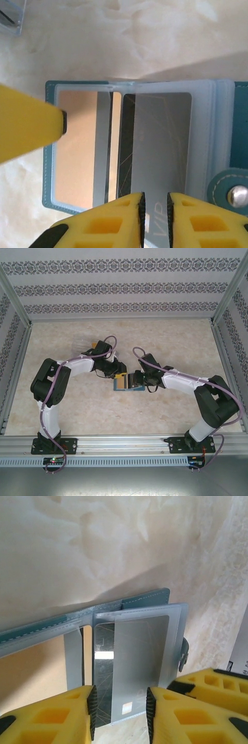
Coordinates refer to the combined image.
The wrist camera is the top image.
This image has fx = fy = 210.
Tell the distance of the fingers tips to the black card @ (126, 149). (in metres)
0.05 m
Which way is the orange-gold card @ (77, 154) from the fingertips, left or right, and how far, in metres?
left: 0.06 m
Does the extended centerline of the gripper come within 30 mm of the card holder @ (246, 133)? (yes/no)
no
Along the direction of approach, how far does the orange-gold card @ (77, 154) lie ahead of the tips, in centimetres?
6 cm
